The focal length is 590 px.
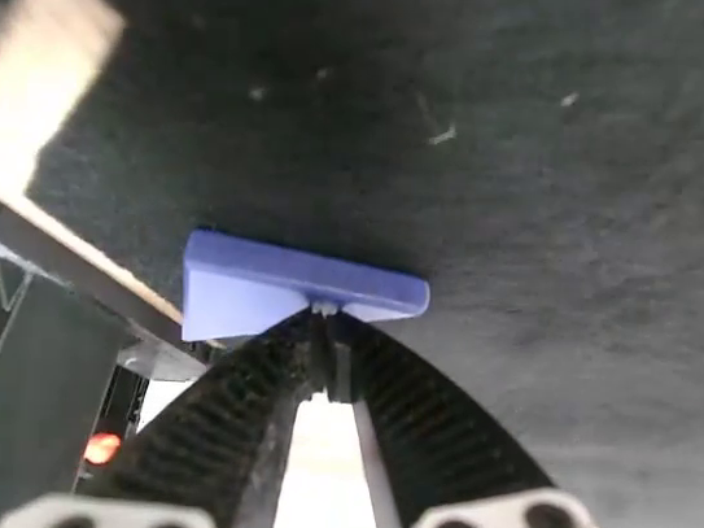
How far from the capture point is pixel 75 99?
0.08 meters

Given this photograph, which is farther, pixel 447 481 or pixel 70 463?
pixel 70 463

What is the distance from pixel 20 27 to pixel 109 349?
10.0 centimetres

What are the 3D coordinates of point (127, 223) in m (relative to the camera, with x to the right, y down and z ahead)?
(-0.040, -0.007, 0.107)

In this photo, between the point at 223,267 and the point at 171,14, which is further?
the point at 223,267

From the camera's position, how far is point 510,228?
9.1cm

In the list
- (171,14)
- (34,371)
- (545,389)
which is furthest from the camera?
(545,389)

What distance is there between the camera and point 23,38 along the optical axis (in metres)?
0.07

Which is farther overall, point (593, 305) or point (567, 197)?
point (593, 305)

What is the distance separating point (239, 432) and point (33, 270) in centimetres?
6.6

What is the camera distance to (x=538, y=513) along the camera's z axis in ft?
0.26

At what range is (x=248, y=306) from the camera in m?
0.12

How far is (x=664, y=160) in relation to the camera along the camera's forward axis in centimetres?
7.2

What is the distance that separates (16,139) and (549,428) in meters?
0.18

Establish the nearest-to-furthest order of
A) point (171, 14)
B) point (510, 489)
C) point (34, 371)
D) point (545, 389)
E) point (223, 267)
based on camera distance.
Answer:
point (171, 14)
point (510, 489)
point (223, 267)
point (34, 371)
point (545, 389)

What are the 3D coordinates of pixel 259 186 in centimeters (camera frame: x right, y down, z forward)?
(-1.4, -1.2, 9.0)

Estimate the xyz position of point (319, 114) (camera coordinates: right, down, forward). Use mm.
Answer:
(-4, -19, 73)

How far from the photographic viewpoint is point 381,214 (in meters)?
0.09

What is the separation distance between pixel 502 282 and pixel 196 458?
0.06m

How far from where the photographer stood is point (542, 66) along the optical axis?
62mm

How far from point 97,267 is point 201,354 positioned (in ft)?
0.17

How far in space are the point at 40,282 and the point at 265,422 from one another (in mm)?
69

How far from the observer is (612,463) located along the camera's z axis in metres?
0.25
